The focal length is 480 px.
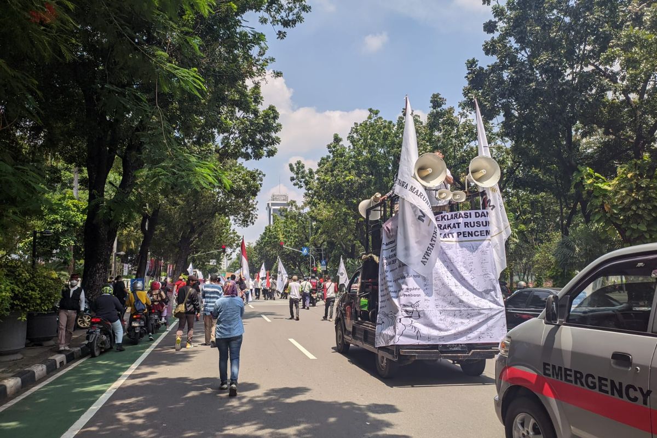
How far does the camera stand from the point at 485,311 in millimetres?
7879

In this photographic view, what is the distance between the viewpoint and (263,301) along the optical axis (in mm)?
40594

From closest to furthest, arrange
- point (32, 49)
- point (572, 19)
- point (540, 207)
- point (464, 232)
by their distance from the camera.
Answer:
point (32, 49), point (464, 232), point (572, 19), point (540, 207)

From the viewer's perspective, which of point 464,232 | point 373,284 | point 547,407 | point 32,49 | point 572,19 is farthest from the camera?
point 572,19

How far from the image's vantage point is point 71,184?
123 ft

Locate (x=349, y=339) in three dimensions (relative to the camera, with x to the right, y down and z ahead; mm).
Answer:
(452, 2591, 10406)

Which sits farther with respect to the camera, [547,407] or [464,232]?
[464,232]

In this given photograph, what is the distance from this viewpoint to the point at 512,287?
39219mm

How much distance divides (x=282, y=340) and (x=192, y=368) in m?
4.25

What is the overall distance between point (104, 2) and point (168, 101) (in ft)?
18.9

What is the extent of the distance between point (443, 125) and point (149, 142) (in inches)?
843

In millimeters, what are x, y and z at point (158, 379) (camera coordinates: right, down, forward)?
(-2939, 2778, 8383)

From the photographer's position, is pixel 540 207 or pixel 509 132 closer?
pixel 509 132

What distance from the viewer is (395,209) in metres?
9.45

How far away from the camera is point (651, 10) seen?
15.7 m

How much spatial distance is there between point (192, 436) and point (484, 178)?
5993 millimetres

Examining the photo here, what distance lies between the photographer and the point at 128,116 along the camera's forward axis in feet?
35.8

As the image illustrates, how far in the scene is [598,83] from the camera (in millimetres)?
20500

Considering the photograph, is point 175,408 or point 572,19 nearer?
point 175,408

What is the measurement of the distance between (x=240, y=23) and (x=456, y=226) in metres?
9.82

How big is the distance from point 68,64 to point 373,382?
992 centimetres

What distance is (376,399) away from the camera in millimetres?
6930

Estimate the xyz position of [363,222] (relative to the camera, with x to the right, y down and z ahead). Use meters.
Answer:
(2.70, 0.27, 37.06)
